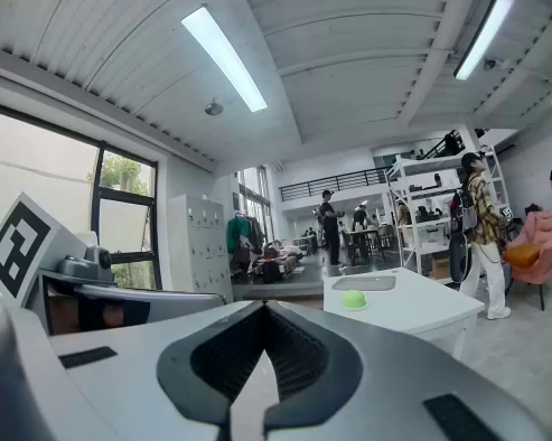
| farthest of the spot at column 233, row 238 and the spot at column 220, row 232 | the spot at column 233, row 238 |
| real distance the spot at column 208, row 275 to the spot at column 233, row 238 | 1.37 meters |
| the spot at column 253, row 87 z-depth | 1.35 meters |
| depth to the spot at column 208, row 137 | 2.46 meters |
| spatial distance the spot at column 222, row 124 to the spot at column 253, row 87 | 1.09 meters |
